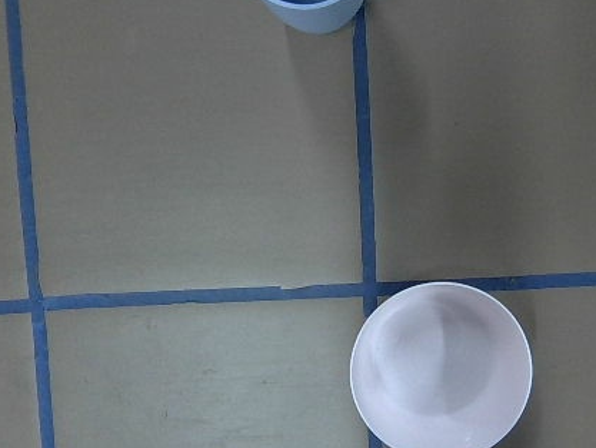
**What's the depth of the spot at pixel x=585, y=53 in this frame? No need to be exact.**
45 cm

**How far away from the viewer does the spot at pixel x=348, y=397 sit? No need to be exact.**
47 cm

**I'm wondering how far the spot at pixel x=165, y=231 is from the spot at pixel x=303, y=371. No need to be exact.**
14 cm

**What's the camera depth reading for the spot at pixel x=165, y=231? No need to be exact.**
48 cm

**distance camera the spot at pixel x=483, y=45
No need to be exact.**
45 cm

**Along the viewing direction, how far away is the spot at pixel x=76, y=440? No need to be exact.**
49 cm

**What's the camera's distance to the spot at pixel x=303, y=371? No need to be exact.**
47 cm

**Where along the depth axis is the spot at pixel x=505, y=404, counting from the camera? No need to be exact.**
43 cm

